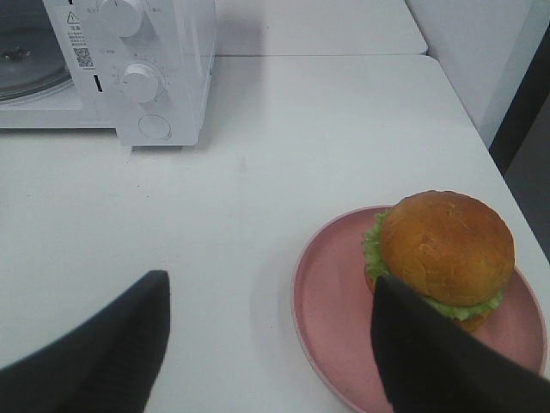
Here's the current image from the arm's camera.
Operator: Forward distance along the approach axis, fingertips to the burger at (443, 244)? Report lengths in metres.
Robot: Estimated 0.165 metres.
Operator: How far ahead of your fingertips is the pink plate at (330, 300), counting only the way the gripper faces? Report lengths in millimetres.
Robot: 203 millimetres more.
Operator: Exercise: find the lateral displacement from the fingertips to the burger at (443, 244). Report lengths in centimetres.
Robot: Something like 12.0 centimetres to the right.
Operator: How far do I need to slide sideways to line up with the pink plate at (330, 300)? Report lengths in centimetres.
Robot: Maybe 5.0 centimetres to the right.
